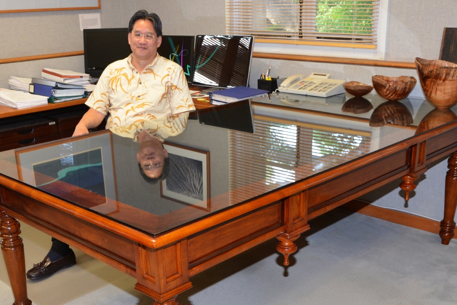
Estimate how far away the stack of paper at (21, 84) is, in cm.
358.4
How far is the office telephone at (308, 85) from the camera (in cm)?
286.9
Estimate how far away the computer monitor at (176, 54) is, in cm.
354.7
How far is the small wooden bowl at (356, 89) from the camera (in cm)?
269.5
